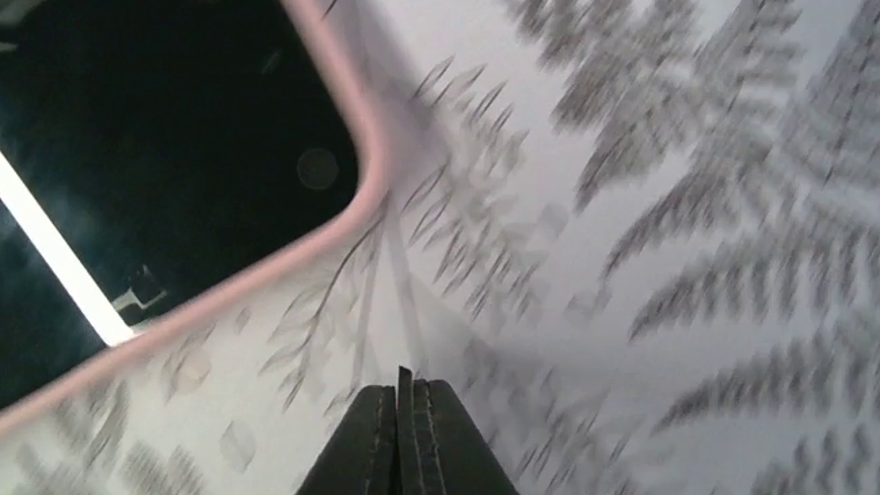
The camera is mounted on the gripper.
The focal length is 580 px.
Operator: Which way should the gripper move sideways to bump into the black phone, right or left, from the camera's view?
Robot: left
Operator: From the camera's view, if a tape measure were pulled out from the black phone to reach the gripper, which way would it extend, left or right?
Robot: right
